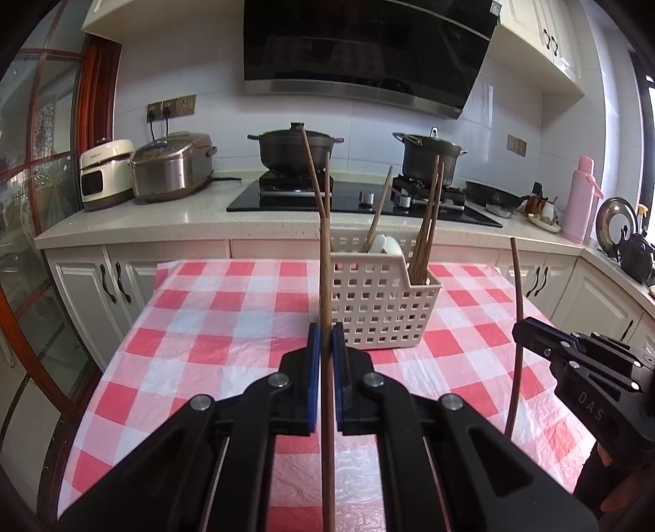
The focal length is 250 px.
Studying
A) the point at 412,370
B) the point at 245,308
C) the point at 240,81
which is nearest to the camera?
the point at 412,370

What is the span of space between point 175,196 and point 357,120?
0.780 metres

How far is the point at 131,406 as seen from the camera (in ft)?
0.662

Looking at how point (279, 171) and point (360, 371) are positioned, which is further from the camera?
point (279, 171)

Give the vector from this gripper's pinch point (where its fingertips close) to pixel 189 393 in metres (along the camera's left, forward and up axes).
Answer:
(0.163, 0.111, -0.113)

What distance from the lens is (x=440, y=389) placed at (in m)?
0.271

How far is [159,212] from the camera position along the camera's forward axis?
21.93 inches

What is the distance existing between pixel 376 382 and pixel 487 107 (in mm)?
1462

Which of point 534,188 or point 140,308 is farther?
point 534,188

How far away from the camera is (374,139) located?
987mm

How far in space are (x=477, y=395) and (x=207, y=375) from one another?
13.70 inches

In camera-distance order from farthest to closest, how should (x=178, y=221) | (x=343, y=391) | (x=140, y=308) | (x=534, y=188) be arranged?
(x=534, y=188), (x=140, y=308), (x=178, y=221), (x=343, y=391)

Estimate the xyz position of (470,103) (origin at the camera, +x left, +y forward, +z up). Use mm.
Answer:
(-718, 905, 827)

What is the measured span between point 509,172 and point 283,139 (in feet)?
4.172

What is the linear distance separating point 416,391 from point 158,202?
2.752ft

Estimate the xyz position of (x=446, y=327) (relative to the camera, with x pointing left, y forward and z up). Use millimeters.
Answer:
(-200, 380, -98)

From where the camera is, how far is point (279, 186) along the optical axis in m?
0.693

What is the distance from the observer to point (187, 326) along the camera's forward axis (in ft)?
1.133

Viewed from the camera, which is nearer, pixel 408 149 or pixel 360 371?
pixel 360 371

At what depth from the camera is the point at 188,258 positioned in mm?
536

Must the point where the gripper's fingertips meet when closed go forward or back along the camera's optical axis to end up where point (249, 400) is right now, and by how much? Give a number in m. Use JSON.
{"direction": "back", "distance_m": 0.065}

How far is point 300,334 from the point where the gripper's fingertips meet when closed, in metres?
0.237

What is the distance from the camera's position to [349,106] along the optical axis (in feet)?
2.969

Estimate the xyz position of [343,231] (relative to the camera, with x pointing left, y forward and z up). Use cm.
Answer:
(-2.2, 32.7, 4.9)

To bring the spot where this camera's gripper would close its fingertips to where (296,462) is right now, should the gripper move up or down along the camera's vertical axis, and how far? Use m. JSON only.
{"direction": "down", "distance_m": 0.150}

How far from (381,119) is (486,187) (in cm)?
61.0

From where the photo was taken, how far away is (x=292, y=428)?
6.2cm
